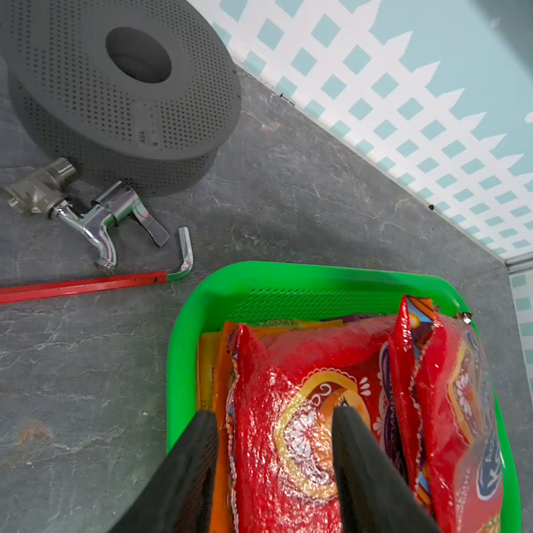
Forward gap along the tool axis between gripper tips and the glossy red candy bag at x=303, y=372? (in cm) about 7 centimeters
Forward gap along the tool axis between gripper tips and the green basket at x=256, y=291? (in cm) about 14 centimeters
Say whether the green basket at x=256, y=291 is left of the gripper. yes
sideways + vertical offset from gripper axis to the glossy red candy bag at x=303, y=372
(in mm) right: 21 millimeters / down: 54 millimeters
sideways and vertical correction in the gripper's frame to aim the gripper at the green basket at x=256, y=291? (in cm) left: 1 centimeter / down: 4 centimeters
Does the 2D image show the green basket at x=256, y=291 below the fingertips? no
